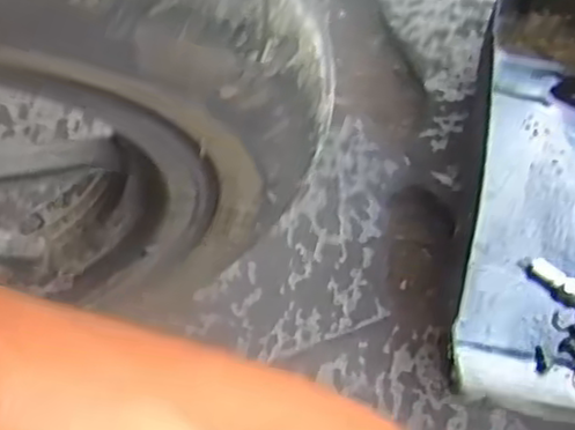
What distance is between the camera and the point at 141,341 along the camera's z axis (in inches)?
6.90

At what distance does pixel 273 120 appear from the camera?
0.298 m

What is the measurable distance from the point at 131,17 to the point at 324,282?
1.263 feet

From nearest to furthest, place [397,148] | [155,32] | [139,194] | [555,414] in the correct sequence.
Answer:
1. [155,32]
2. [139,194]
3. [555,414]
4. [397,148]

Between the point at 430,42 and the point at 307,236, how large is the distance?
177 millimetres

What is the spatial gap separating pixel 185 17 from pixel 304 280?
14.65 inches

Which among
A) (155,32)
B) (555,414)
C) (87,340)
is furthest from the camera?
(555,414)

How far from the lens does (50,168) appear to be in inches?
14.36

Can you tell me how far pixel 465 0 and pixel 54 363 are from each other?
53.5 centimetres

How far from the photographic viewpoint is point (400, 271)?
1.917 ft

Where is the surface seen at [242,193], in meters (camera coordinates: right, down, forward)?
(-0.020, -0.009, 0.362)

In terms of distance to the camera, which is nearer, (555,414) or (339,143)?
(555,414)

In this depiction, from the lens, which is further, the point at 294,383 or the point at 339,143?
the point at 339,143

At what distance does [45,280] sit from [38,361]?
0.326 metres

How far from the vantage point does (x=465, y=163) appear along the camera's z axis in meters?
0.591

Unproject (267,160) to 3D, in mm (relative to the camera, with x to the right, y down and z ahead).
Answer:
(-8, -22, 330)

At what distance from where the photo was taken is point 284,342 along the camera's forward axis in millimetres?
569

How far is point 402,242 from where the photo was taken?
596 mm

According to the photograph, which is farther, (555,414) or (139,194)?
(555,414)

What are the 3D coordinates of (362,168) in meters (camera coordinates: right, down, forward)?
(0.056, -0.034, 0.600)

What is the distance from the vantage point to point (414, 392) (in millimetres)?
550

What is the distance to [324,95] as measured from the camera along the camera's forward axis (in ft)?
1.032

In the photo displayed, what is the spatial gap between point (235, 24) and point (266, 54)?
0.074 feet
